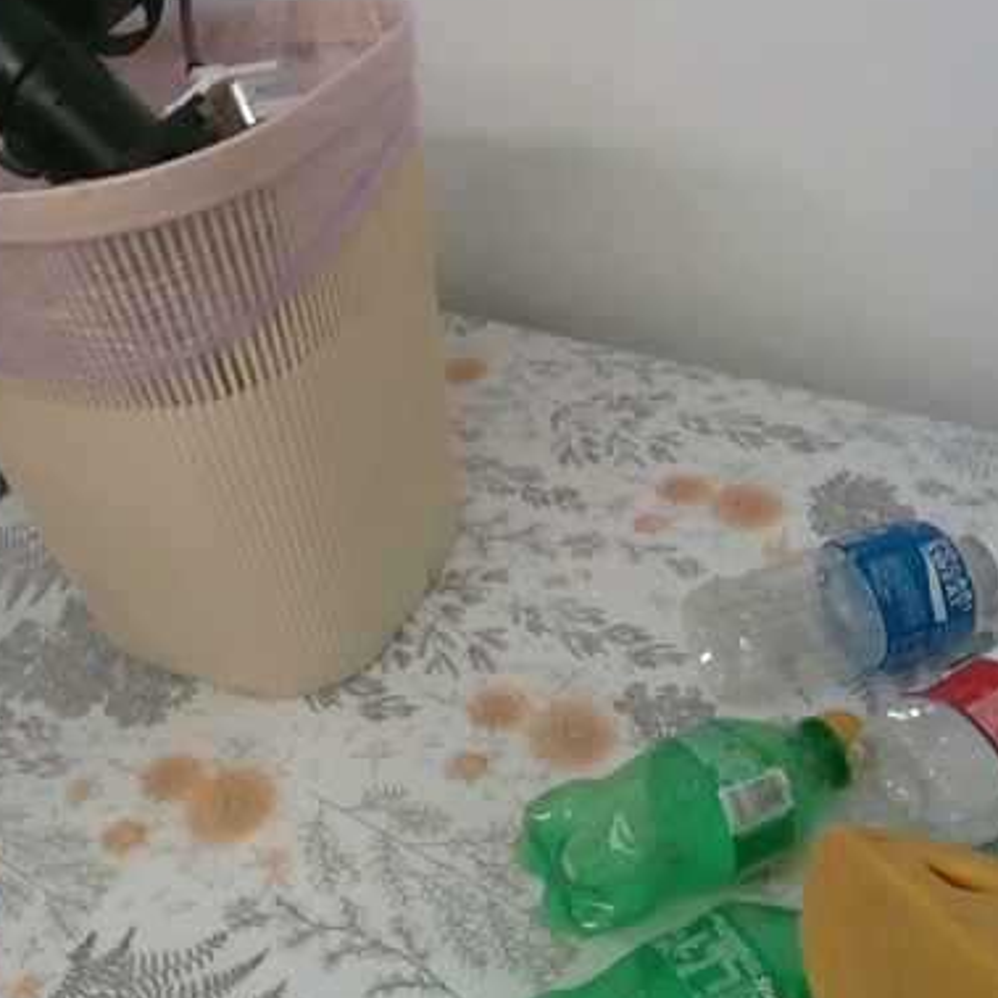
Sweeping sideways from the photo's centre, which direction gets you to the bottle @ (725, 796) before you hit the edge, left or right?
right

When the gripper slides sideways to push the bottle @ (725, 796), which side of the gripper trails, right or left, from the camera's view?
left

